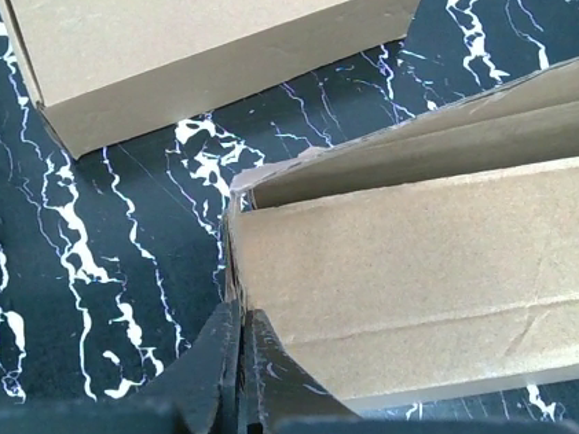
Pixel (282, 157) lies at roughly 372 millimetres from the camera.
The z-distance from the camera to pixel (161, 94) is 345 millimetres.
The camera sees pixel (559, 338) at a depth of 187 millimetres.
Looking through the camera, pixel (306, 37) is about 360 millimetres away.
